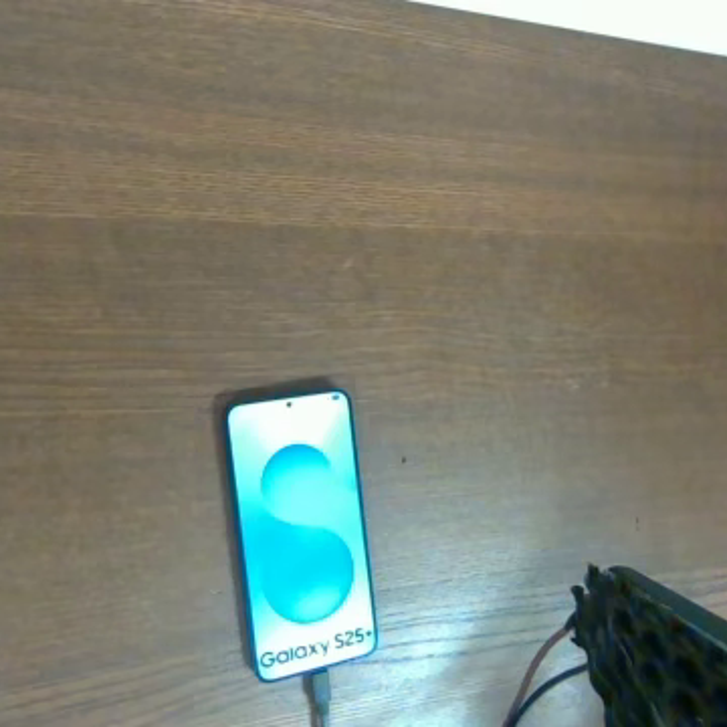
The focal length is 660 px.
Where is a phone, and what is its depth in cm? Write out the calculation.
Position in the image: (293, 453)
Endpoints: (286, 397), (317, 670)
Size in the image = √((317 − 286)² + (670 − 397)²) = 275 px
True size ≈ 15.7 cm
Depth = focal length × true size / size in the image = 660 × 15.7 / 275 = 37.7 cm
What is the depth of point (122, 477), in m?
0.351
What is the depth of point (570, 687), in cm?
44.0
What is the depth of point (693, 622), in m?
0.075
